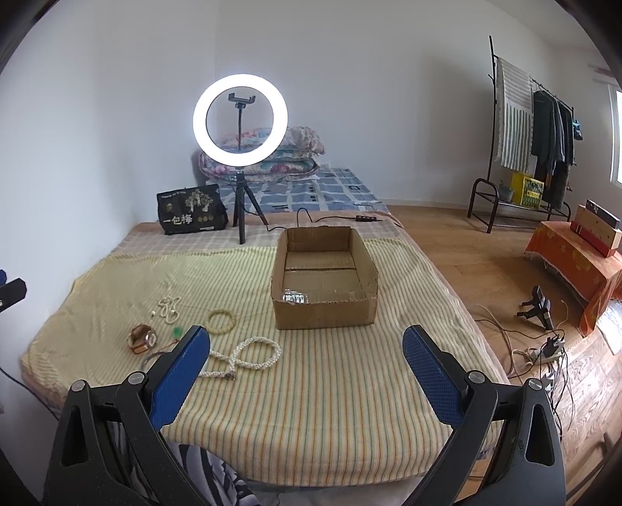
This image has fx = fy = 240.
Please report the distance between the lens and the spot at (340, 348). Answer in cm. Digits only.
34.0
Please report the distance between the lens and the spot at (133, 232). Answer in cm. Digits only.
73.9
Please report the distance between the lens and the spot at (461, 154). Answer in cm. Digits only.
165.1
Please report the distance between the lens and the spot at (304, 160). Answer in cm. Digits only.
131.9
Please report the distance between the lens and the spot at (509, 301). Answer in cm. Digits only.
82.0
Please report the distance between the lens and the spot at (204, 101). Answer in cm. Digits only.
48.8
